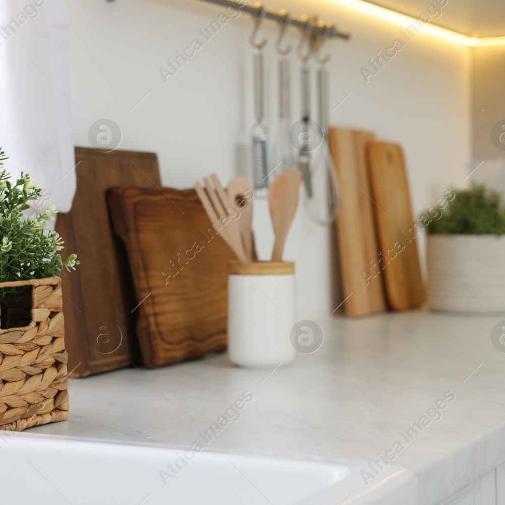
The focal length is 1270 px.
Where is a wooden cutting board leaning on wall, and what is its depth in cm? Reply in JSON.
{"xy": [100, 263], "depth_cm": 191.8}
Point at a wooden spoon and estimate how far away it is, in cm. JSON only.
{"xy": [283, 207], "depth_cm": 195.9}
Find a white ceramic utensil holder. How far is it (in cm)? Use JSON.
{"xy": [261, 312], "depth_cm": 191.6}
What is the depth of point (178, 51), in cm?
215.6
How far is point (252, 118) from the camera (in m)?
2.330
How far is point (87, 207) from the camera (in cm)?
191.0
